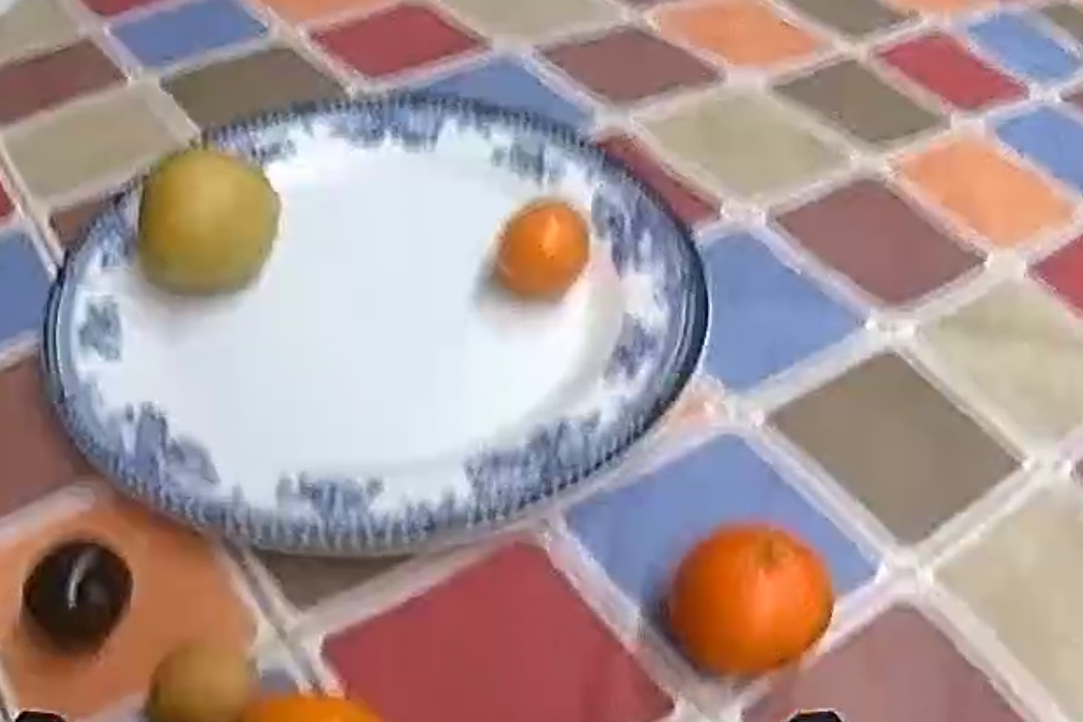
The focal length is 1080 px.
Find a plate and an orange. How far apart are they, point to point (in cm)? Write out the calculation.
Plate: pixel (367, 398), depth ≈ 32.8 cm
Orange: pixel (754, 595), depth ≈ 24.5 cm
Difference in the image plane ≈ 10.8 cm
Depth difference = 32.8 − 24.5 = 8.3 cm
Total distance = √(difference in the image plane² + depth difference²) = √(10.8² + 8.3²) = 13.6 cm
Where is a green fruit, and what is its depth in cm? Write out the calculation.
Location: (211, 217)
Opposite edges: (188, 294), (223, 154)
Size in the image = √((223 − 188)² + (294 − 154)²) = 144 px
True size ≈ 4.8 cm
Depth = focal length × true size / size in the image = 1080 × 4.8 / 144 = 36.0 cm
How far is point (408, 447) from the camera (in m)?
0.313
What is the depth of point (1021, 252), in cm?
37.8
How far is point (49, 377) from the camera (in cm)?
32.2
